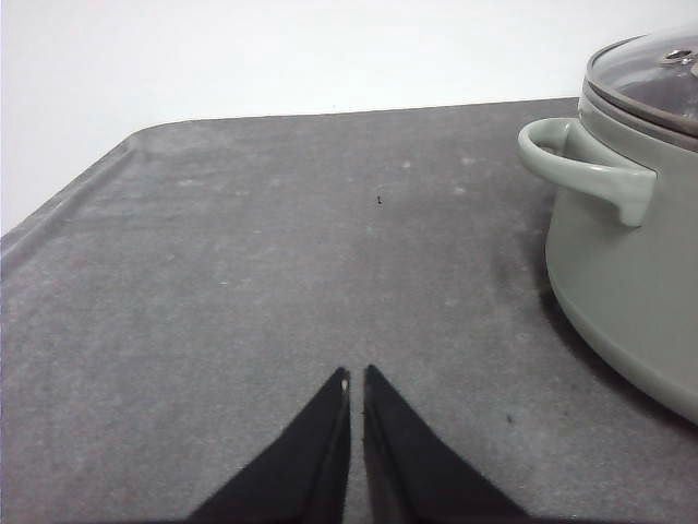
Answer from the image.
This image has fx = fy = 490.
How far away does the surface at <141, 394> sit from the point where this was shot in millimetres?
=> Looks like 287 mm.
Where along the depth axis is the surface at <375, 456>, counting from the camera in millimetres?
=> 99 mm, roughly.
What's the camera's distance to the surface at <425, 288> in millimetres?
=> The surface at <425, 288> sits about 353 mm away.
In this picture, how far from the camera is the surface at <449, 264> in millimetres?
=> 377 mm from the camera.
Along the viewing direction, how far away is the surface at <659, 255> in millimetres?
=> The surface at <659, 255> sits about 205 mm away.
